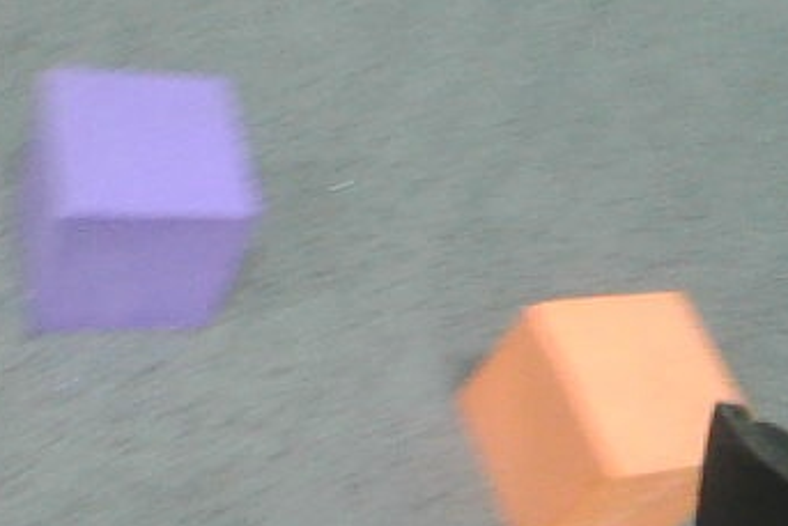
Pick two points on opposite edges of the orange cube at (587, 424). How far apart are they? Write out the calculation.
Real span ≈ 8.4 cm
Opposite edges: (485, 467), (728, 367)
Apparent span = √((728 - 485)² + (467 - 367)²) = 263 px
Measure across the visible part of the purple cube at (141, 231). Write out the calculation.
Real span ≈ 8.3 cm
Opposite edges: (141, 74), (141, 327)
Apparent span = 327 - 74 = 253 px
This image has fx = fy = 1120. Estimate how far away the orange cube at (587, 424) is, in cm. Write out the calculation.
Depth = focal length · real span / apparent span = 1120 · 8.4 / 263 = 35.8 cm
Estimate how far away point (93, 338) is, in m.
0.370
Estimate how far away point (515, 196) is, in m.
0.477
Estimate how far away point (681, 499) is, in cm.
35.5
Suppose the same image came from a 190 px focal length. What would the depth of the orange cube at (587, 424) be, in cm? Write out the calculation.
Depth = focal length · real span / apparent span = 190 · 8.4 / 263 = 6.1 cm
